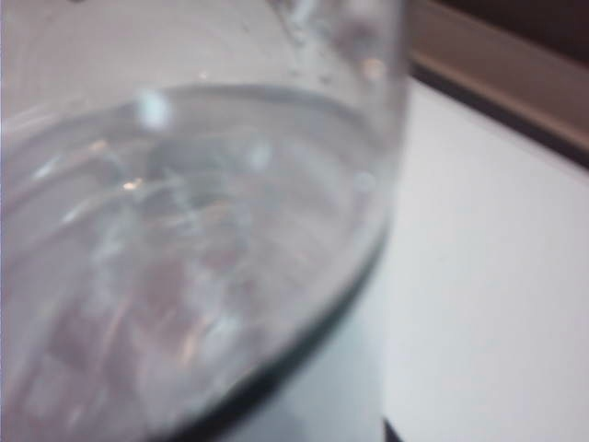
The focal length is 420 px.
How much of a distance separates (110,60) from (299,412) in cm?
31.6

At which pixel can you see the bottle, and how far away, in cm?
(184, 249), 22.8 cm

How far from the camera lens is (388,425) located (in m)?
0.18

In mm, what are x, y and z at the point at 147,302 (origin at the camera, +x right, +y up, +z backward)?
(-73, -40, -202)

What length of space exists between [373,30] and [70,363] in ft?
1.55

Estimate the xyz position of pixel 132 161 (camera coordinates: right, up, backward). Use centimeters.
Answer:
(-10.6, 3.7, -26.7)

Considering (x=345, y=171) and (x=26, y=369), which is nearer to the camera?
(x=26, y=369)

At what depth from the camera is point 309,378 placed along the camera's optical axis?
18.9cm

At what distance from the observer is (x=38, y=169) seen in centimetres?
24.4

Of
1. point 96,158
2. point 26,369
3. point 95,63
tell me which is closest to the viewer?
point 26,369

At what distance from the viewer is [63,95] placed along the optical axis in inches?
11.84

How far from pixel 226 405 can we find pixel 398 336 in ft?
0.29

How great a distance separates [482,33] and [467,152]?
182 millimetres

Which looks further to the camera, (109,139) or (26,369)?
(109,139)

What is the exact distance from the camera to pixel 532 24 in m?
0.44

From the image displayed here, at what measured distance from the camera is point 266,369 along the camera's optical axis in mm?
205

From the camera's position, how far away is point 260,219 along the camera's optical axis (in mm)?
251

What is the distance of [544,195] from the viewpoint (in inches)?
13.16
